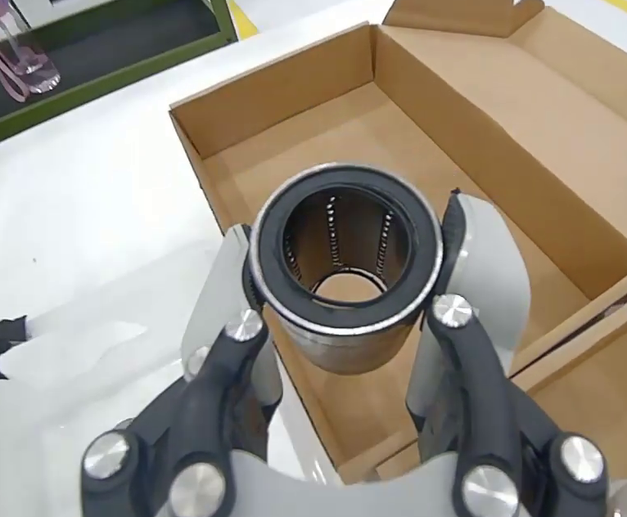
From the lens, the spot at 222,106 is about 36 centimeters away.
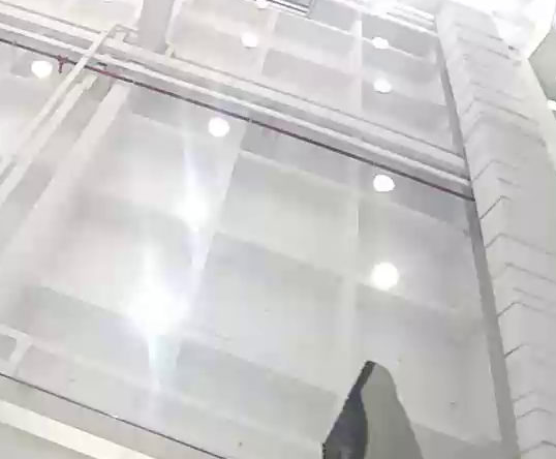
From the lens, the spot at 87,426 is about 206 centimeters away.
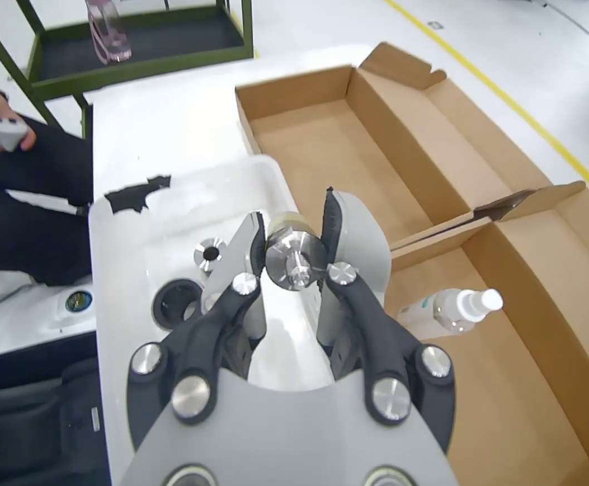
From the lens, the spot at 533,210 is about 33 centimeters away.
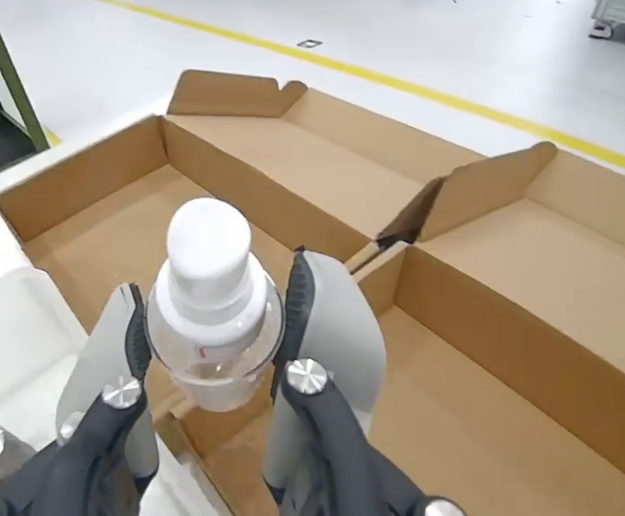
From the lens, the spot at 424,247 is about 32 centimeters away.
